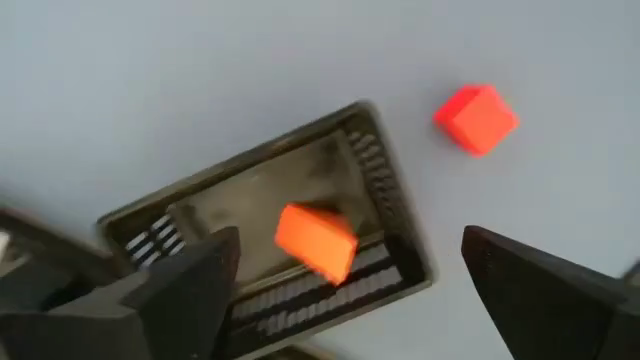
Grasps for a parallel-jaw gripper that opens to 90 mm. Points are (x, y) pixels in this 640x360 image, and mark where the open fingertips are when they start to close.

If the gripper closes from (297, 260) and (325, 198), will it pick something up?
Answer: Yes

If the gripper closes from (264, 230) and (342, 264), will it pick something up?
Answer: No

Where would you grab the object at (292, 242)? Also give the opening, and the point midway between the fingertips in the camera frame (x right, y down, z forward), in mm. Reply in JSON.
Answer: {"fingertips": [[300, 264], [332, 198]], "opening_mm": 52, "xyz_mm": [-4, 33, 219]}

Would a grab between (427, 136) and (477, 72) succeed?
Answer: Yes

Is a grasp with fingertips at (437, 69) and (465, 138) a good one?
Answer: No

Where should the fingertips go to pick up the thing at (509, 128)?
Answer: [[449, 58], [482, 173]]

